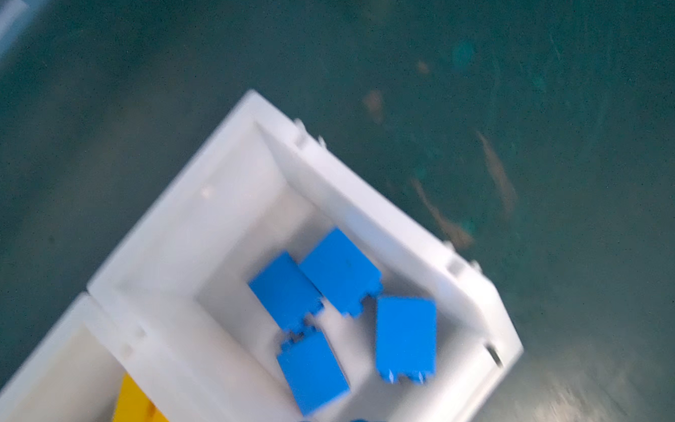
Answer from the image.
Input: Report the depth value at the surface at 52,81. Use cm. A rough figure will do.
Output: 28 centimetres
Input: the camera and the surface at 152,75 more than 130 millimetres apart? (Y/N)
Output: Y
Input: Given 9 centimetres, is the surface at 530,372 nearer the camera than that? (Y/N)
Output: N
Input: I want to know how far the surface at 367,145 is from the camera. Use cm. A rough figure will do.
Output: 24 centimetres
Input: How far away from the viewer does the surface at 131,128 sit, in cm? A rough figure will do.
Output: 27 centimetres
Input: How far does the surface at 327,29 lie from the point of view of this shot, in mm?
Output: 268 millimetres
